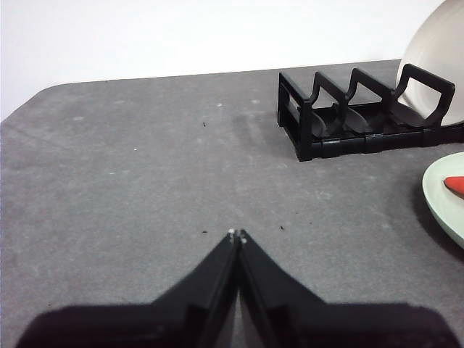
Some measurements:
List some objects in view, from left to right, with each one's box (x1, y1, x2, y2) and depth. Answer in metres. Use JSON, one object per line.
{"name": "black dish rack", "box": [278, 64, 464, 161], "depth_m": 0.441}
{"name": "white plate", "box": [397, 0, 464, 125], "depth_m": 0.479}
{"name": "white plate", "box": [422, 152, 464, 248], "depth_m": 0.315}

